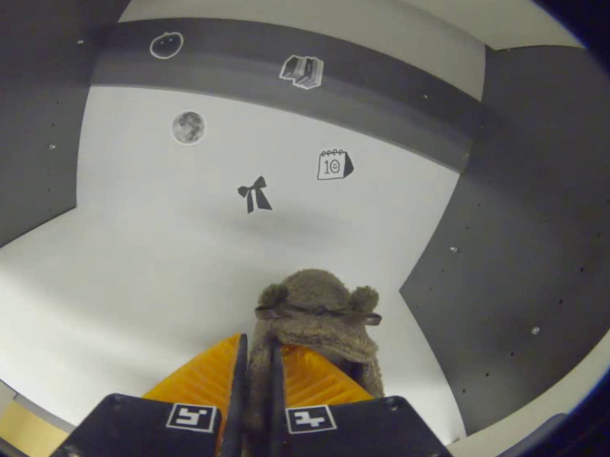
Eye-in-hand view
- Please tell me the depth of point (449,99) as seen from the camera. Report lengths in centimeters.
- 24.9 centimeters
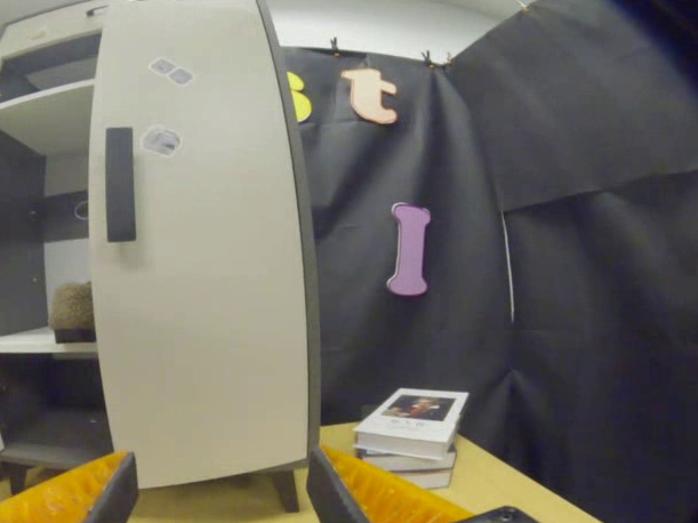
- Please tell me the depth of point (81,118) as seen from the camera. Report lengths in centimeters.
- 49.0 centimeters
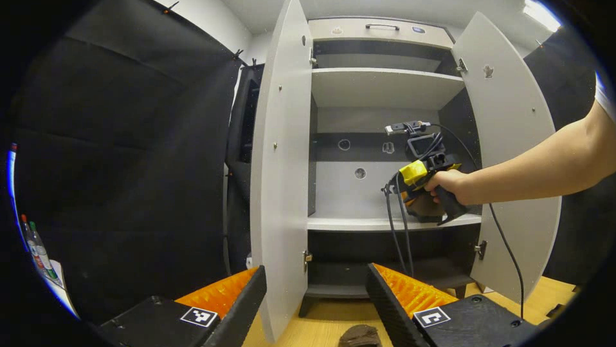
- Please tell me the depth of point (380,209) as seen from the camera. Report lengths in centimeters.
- 67.6 centimeters
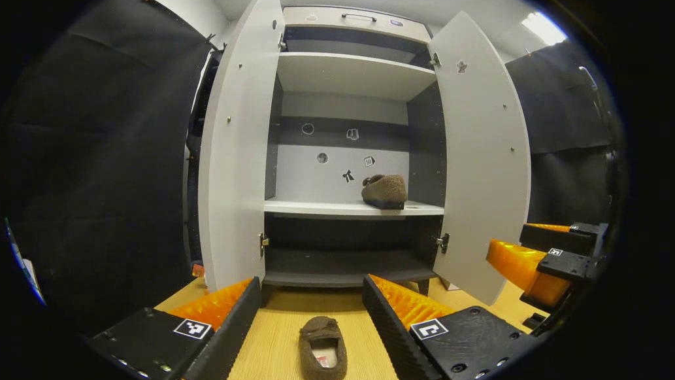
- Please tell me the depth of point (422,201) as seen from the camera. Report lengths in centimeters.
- 65.8 centimeters
